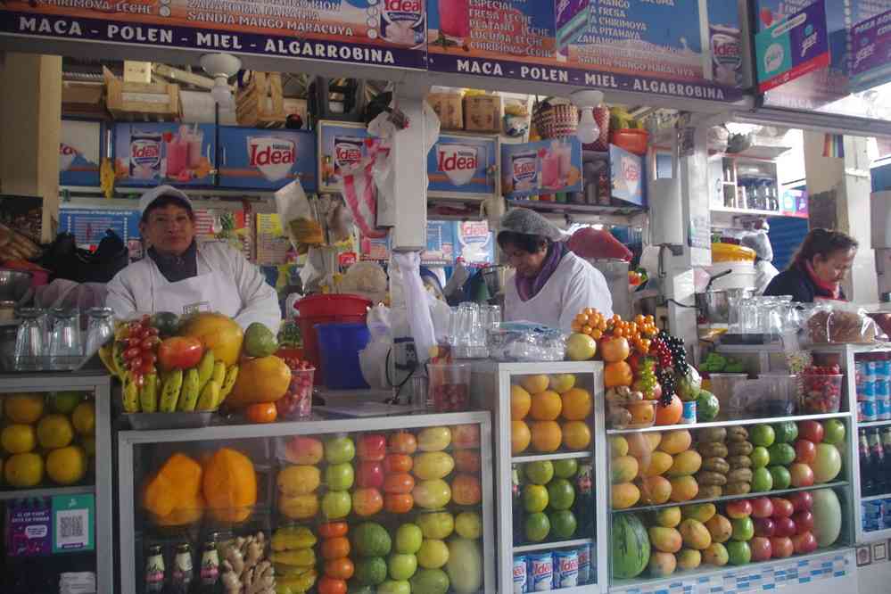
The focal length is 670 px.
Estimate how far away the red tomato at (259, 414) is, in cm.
169.2
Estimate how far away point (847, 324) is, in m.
2.475
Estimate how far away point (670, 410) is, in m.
2.009
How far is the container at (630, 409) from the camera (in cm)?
203.1
